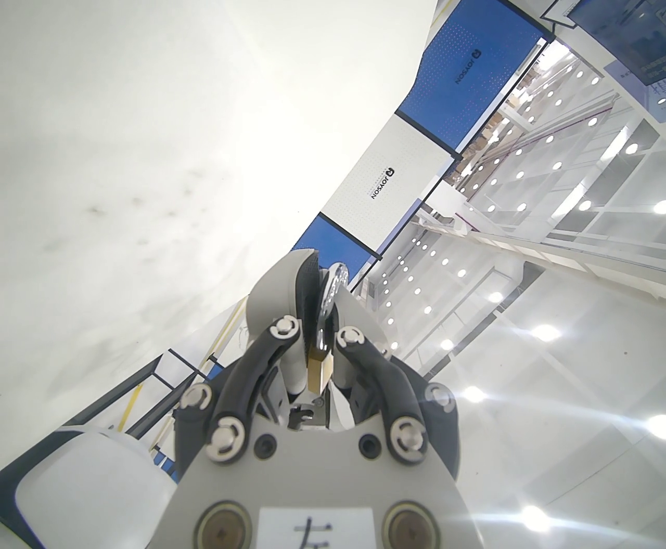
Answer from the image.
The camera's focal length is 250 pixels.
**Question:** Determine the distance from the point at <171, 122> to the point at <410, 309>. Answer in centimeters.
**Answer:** 1262.4 cm

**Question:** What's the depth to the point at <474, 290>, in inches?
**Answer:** 380.5 in

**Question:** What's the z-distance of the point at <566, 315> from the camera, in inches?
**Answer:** 245.7 in

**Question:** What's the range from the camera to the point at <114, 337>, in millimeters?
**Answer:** 209 mm

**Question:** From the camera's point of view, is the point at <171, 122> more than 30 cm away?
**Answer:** nope

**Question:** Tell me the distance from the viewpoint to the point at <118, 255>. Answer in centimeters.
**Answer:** 14.4 cm

